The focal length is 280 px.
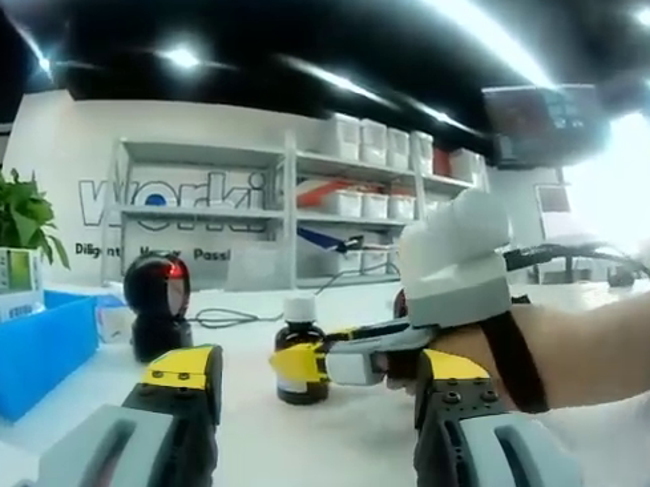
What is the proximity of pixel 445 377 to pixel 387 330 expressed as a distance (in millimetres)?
139

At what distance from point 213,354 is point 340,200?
1554 mm

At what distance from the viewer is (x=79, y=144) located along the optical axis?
1.30 metres

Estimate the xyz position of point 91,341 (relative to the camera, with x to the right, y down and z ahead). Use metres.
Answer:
(-0.291, 0.126, 0.246)

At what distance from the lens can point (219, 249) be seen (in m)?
1.57

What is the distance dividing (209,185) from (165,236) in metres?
0.41

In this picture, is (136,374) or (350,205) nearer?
(136,374)

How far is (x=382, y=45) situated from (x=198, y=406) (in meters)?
2.47

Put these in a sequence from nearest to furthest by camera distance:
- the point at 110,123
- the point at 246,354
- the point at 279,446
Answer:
the point at 279,446 < the point at 246,354 < the point at 110,123

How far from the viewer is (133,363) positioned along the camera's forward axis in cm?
26.9

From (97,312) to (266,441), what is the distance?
0.32m

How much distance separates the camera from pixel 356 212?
1.66m

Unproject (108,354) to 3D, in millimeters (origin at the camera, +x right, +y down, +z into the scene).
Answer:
(-294, 156, 279)

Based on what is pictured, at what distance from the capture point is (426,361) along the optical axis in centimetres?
10.4

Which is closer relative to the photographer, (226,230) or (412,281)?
(412,281)

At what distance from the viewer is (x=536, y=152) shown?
0.76 meters

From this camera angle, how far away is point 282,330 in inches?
9.48

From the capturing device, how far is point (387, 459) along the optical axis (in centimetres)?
13.5

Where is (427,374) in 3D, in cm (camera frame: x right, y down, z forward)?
(3.9, 5.0, 9.4)

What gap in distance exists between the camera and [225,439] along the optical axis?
6.11 inches

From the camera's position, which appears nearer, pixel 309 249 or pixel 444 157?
pixel 309 249

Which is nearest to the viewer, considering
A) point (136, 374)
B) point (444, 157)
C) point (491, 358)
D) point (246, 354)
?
point (491, 358)

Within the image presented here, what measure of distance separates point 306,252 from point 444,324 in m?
1.53
